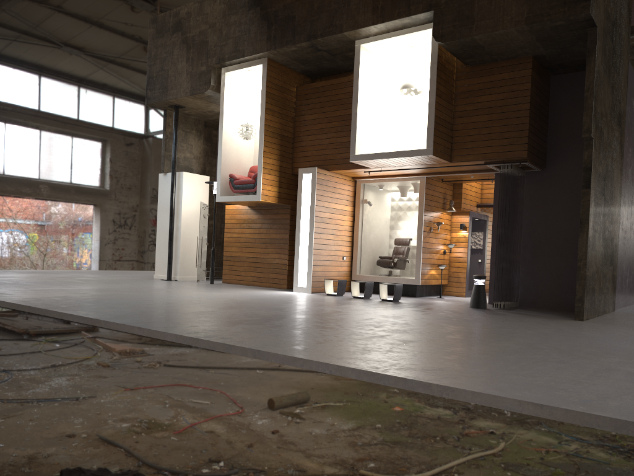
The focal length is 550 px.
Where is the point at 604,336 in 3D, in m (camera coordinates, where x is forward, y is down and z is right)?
(7.59, 0.99, 3.98)

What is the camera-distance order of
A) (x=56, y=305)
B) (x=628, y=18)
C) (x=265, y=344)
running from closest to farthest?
(x=265, y=344)
(x=56, y=305)
(x=628, y=18)

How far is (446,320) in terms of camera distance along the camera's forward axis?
28.8 feet

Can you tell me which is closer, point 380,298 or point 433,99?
point 433,99

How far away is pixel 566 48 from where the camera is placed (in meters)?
10.4

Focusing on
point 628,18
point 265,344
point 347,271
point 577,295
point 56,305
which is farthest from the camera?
point 347,271

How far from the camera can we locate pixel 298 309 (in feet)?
30.7

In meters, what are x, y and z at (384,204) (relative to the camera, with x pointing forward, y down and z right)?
(15.69, -1.75, 1.92)

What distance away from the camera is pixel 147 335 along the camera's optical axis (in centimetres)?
633

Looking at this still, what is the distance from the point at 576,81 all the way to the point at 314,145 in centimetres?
613

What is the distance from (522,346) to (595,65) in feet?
19.4

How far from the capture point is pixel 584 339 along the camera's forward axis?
7.22m

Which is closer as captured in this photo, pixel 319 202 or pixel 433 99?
pixel 433 99

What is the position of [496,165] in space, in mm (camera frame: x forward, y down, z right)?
(11447, -2091, 3754)

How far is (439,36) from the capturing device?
34.4ft

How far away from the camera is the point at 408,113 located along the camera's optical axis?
13.3 metres

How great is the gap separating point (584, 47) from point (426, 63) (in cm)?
371

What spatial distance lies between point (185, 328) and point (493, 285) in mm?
8322

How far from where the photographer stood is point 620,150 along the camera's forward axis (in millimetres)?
11843

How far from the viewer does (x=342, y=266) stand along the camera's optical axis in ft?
47.5

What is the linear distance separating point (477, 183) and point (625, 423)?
1291 cm

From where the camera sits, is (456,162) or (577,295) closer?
(577,295)

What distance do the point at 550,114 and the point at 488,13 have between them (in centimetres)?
310
